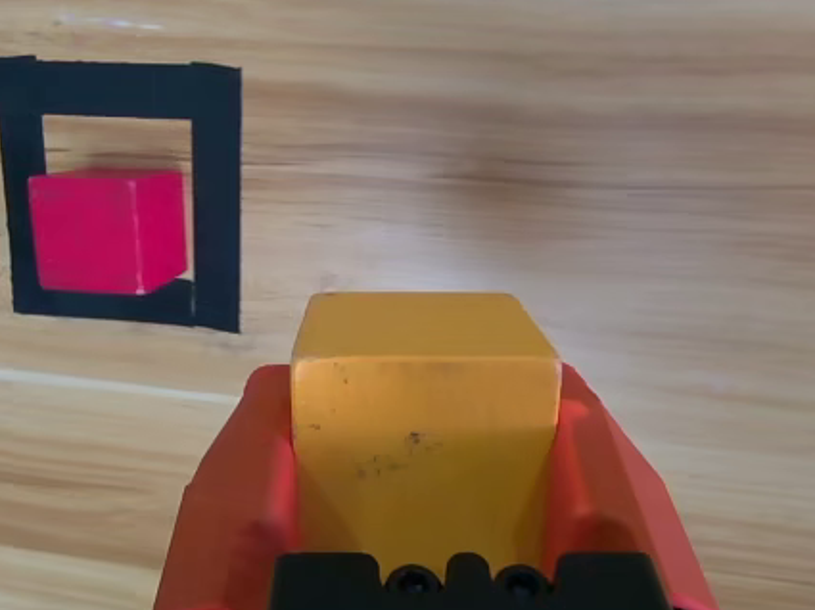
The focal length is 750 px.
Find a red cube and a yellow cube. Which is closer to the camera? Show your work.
Red cube: at (110, 229), depth ≈ 26.1 cm
Yellow cube: at (426, 398), depth ≈ 11.5 cm
Comparison: 11.5 < 26.1
Closer to the camera: yellow cube
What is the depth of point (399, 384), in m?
0.11
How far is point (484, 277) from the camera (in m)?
0.28
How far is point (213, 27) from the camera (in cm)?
27.3
